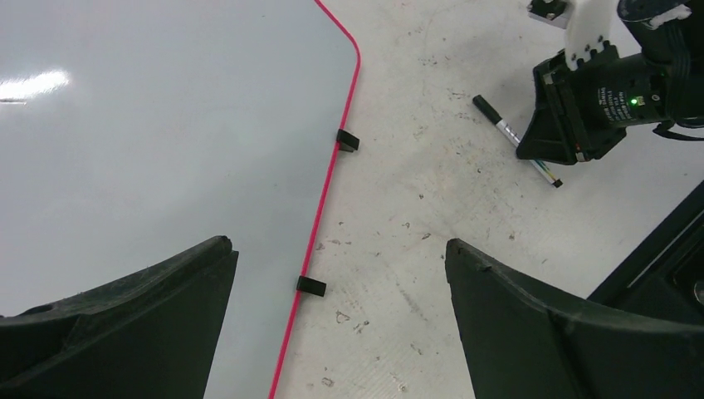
The along-axis distance from the fingertips to the marker near (x=482, y=105) works out to 284mm.
For alignment with the marker near (x=482, y=105), the direction of travel is right.
